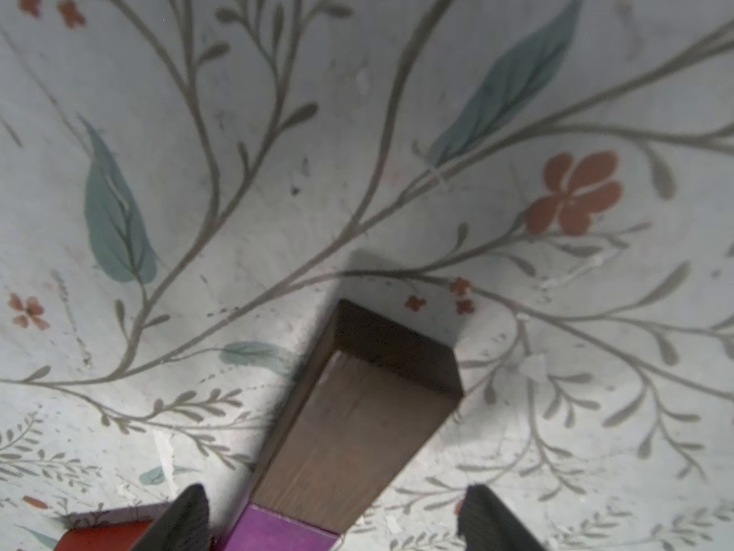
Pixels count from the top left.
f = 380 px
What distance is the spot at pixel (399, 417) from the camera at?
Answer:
approx. 8.0 cm
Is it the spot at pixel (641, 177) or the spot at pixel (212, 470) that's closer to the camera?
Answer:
the spot at pixel (641, 177)
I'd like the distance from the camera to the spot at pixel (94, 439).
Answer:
approx. 11.1 cm
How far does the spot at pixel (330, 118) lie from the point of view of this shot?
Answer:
approx. 6.6 cm
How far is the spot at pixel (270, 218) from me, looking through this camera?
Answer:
approx. 7.5 cm
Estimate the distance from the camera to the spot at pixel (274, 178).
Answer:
approx. 7.1 cm
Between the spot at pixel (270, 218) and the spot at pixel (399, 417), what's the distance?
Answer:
approx. 4.7 cm
